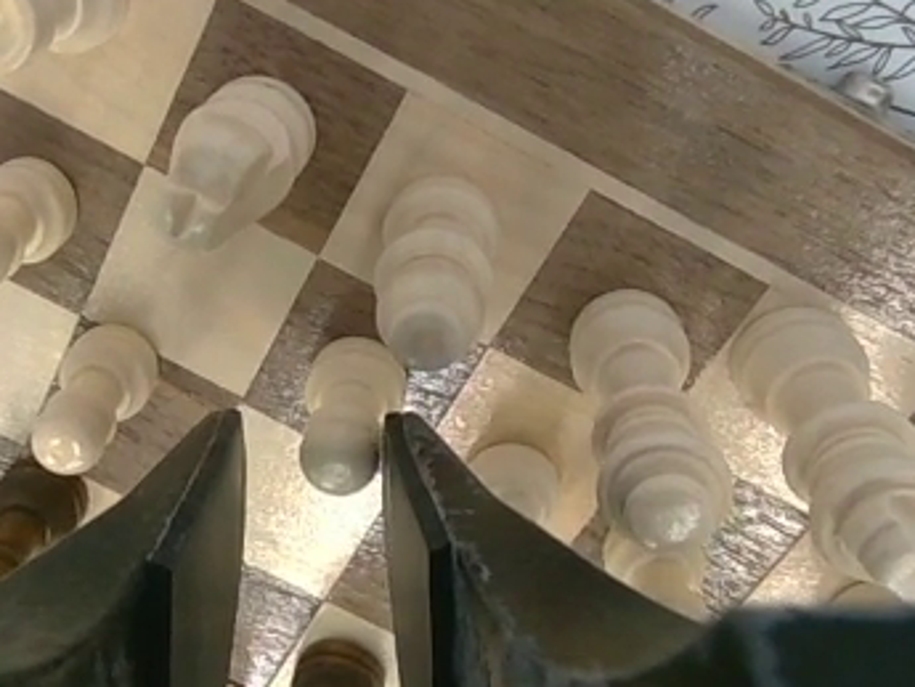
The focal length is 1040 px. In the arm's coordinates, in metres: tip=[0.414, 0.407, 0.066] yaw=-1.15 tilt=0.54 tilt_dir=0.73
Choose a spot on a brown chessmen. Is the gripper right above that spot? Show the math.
Brown chessmen: pixel (340, 677)
Where the gripper would land: (331, 379)
Offset right in the picture ≈ 0.001 m
Offset up in the picture ≈ -0.059 m
Picture right, in the arm's axes = (cos(yaw), sin(yaw)) = (cos(-1.15), sin(-1.15)) = (0.408, -0.913)
Picture up, in the arm's axes = (-sin(yaw), cos(yaw)) = (0.913, 0.408)
Move = offset right × picture right + offset up × picture up = 0.001 × (0.408, -0.913) + (-0.059) × (0.913, 0.408) = (-0.053, -0.025) m
Target = tip + move = (0.414, 0.407) + (-0.053, -0.025) = (0.361, 0.382) m
Length of the move = √((-0.053)² + (-0.025)²) = 0.059 m
Lined up (within 0.02 m)? 0.059 ≥ 0.02, so no
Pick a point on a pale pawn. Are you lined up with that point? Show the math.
Pale pawn: pixel (110, 372)
Where the gripper would land: (331, 379)
Offset right in the picture ≈ -0.035 m
Offset up in the picture ≈ 0.003 m
Picture right, in the arm's axes = (cos(yaw), sin(yaw)) = (cos(-1.15), sin(-1.15)) = (0.408, -0.913)
Picture up, in the arm's axes = (-sin(yaw), cos(yaw)) = (0.913, 0.408)
Move = offset right × picture right + offset up × picture up = -0.035 × (0.408, -0.913) + 0.003 × (0.913, 0.408) = (-0.012, 0.033) m
Target = tip + move = (0.414, 0.407) + (-0.012, 0.033) = (0.402, 0.440) m
Length of the move = √((-0.012)² + 0.033²) = 0.035 m
Lined up (within 0.02 m)? 0.035 ≥ 0.02, so no
